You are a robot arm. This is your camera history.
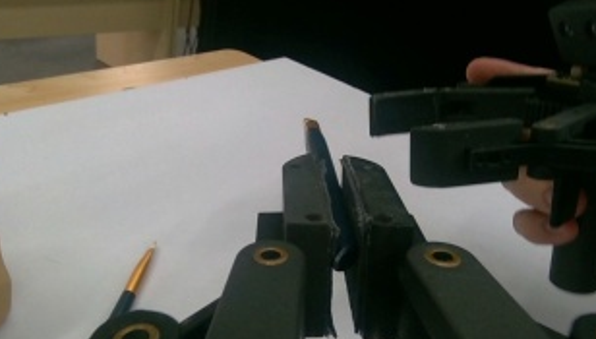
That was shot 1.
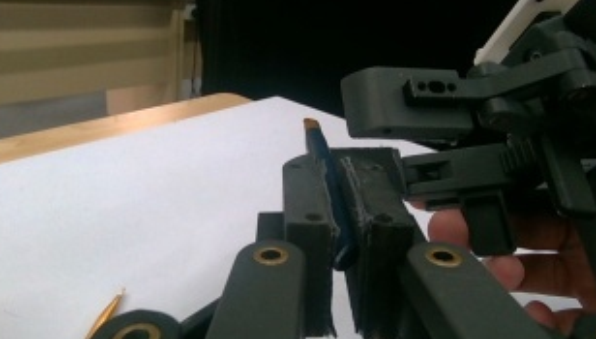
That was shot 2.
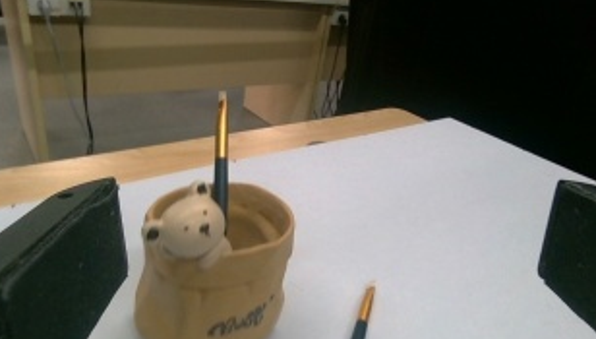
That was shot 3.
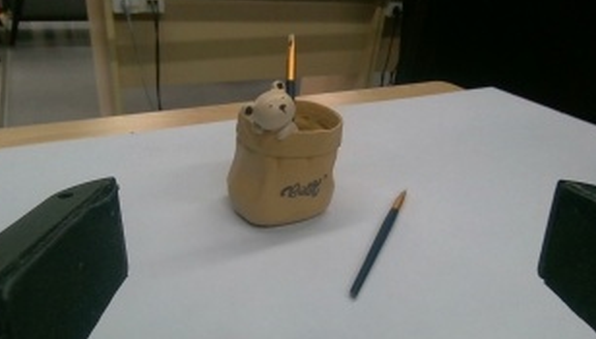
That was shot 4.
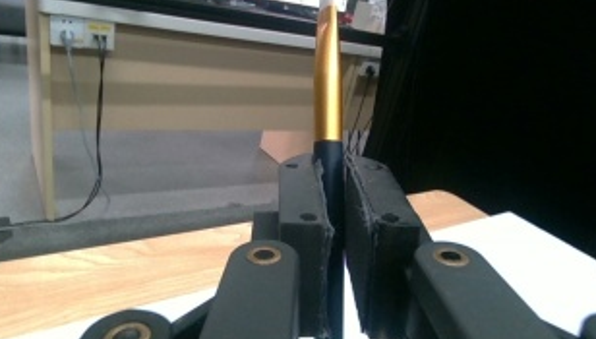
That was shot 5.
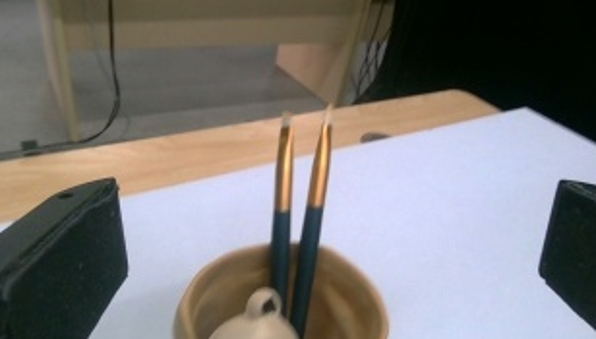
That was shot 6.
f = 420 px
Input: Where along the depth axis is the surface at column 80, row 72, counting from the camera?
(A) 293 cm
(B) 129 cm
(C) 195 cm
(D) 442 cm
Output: (C) 195 cm
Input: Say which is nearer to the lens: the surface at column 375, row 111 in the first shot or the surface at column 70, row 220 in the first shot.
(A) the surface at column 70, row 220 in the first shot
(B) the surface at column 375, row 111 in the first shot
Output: (B) the surface at column 375, row 111 in the first shot
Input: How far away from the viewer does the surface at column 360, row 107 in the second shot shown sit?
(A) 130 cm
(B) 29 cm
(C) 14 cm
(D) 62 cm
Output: (C) 14 cm
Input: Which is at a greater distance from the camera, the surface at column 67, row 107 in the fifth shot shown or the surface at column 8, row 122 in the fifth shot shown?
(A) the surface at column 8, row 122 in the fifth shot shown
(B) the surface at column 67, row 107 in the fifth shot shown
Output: (A) the surface at column 8, row 122 in the fifth shot shown
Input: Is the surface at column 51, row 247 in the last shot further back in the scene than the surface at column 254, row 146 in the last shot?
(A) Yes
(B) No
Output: (B) No
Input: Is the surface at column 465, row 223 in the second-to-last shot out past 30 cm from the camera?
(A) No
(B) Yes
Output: (B) Yes
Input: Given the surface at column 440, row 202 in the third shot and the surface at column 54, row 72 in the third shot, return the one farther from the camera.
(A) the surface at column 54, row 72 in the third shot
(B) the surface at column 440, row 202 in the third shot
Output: (A) the surface at column 54, row 72 in the third shot
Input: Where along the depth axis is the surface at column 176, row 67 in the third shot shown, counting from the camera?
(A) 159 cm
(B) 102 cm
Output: (A) 159 cm
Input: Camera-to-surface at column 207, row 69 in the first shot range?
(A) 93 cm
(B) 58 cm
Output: (B) 58 cm
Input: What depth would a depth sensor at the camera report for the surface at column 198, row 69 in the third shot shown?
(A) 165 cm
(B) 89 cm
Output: (A) 165 cm
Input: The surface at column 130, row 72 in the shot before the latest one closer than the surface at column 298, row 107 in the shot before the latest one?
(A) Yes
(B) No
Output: (A) Yes
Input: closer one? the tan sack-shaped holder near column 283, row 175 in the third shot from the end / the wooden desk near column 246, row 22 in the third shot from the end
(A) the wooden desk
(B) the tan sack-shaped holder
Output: (B) the tan sack-shaped holder
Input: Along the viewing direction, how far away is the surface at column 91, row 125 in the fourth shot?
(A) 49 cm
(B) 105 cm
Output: (A) 49 cm
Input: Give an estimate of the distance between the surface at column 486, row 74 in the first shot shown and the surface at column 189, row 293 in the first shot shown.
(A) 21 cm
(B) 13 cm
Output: (A) 21 cm
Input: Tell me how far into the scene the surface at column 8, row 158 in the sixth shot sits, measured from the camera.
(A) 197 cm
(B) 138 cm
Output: (B) 138 cm
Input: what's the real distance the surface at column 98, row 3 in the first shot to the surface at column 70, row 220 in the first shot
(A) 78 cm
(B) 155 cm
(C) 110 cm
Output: (B) 155 cm
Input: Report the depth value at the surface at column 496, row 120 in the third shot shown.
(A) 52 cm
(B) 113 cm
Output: (B) 113 cm
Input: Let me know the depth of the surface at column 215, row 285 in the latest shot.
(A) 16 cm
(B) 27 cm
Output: (A) 16 cm
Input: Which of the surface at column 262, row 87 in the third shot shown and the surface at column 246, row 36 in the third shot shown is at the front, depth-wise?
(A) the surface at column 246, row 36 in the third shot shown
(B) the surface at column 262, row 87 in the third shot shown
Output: (A) the surface at column 246, row 36 in the third shot shown
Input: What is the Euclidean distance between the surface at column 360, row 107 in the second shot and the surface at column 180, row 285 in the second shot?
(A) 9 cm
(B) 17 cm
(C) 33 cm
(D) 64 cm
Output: (B) 17 cm
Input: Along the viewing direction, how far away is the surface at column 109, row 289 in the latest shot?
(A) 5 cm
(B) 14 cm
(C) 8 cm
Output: (C) 8 cm
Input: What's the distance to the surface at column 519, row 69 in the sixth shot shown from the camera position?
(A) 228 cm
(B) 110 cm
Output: (B) 110 cm
